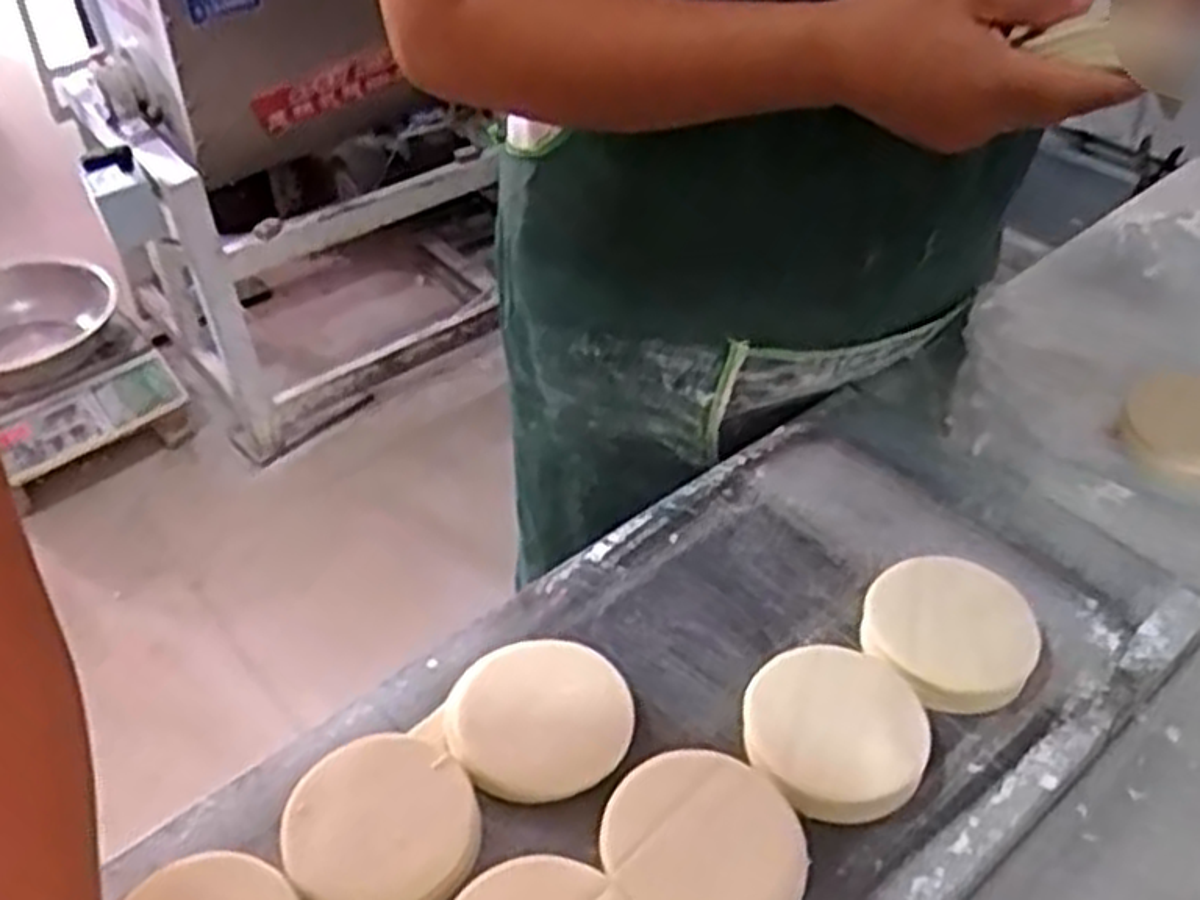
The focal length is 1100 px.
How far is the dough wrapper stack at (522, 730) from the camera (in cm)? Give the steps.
Edges: (601, 654), (478, 788)
Actual size ≈ 8.9 cm
Apparent size = √((601 - 478)² + (788 - 654)²) = 182 px
Depth = focal length × actual size / apparent size = 1100 × 8.9 / 182 = 53.8 cm
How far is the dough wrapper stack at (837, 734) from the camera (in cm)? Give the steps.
Edges: (743, 734), (931, 734)
Actual size ≈ 9.0 cm
Apparent size = 931 - 743 = 188 px
Depth = focal length × actual size / apparent size = 1100 × 9.0 / 188 = 52.7 cm
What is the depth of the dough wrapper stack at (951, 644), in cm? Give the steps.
Edges: (859, 634), (1042, 634)
Actual size ≈ 9.4 cm
Apparent size = 1042 - 859 = 183 px
Depth = focal length × actual size / apparent size = 1100 × 9.4 / 183 = 56.5 cm
